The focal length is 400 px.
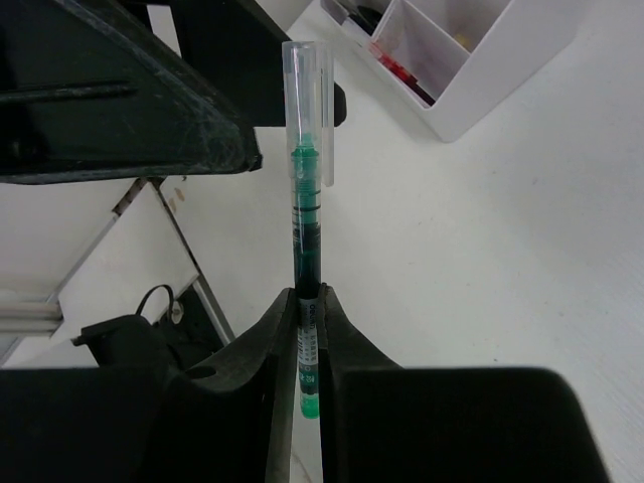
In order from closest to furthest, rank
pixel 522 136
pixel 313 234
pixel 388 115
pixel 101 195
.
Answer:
pixel 313 234
pixel 522 136
pixel 388 115
pixel 101 195

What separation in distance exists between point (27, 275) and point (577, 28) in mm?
796

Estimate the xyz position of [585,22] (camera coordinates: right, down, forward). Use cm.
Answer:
(22.4, -19.1, 33.8)

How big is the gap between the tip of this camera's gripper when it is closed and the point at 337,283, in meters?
0.265

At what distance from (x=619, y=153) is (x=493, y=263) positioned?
12.7cm

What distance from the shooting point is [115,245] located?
0.613m

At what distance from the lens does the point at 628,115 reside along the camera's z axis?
31.0cm

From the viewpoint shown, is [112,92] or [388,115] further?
[388,115]

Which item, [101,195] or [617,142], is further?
[101,195]

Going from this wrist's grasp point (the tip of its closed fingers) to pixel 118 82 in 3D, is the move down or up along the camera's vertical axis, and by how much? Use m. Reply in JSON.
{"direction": "up", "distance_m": 0.062}

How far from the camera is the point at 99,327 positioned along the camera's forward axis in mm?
367

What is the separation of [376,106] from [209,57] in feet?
0.945

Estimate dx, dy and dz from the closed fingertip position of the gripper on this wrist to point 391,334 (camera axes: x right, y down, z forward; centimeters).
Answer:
(6.9, 6.5, 22.4)

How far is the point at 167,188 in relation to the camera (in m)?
0.580

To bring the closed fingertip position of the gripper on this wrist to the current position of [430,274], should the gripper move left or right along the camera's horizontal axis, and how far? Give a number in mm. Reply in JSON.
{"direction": "right", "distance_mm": 103}

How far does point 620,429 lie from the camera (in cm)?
27.8

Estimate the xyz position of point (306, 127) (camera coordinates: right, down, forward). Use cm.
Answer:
(-0.5, -3.5, 12.0)

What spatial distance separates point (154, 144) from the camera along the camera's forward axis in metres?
0.109

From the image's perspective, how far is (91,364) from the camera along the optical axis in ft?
1.116

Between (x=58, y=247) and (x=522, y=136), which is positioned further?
(x=58, y=247)

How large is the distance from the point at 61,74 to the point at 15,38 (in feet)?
0.050

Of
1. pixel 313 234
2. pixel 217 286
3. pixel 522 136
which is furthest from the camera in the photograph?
pixel 217 286

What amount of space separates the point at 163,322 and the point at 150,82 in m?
0.479

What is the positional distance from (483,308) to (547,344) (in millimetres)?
55

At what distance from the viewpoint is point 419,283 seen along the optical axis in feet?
1.212

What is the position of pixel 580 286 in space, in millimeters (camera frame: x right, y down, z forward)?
(199, 32, 305)

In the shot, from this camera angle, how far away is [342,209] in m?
0.426
